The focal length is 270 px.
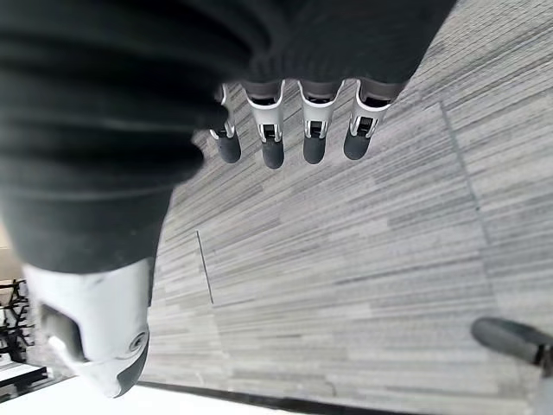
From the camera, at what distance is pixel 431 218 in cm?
57.5

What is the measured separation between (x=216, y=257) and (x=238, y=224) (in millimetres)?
176

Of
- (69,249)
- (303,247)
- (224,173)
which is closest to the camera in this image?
(69,249)

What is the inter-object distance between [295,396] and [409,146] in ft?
2.502

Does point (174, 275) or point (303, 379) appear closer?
point (303, 379)

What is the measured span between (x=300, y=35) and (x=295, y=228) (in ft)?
2.440

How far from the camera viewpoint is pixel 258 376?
0.923 metres

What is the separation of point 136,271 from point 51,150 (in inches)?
1.22

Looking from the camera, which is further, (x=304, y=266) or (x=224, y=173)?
(x=224, y=173)

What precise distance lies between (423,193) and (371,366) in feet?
1.415

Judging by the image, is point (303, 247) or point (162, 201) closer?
point (162, 201)

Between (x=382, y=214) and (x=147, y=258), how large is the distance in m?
0.650

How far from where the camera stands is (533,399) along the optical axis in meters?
0.480

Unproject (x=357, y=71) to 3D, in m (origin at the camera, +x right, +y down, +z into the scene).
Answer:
(0.028, -0.044, 0.080)

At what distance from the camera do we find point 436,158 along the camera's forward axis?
0.564 m

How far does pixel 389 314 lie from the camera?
25.16 inches

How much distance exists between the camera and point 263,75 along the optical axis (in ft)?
0.252

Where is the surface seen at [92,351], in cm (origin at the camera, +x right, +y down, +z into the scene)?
(-3.9, 3.0, 6.3)

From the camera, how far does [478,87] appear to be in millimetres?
511

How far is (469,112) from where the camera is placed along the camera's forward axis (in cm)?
52.3

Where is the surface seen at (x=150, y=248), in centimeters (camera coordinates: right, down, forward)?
(-2.7, 0.7, 6.8)

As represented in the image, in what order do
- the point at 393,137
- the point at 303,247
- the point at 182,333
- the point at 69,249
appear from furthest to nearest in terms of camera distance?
the point at 182,333, the point at 303,247, the point at 393,137, the point at 69,249

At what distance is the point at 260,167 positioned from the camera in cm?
87.7
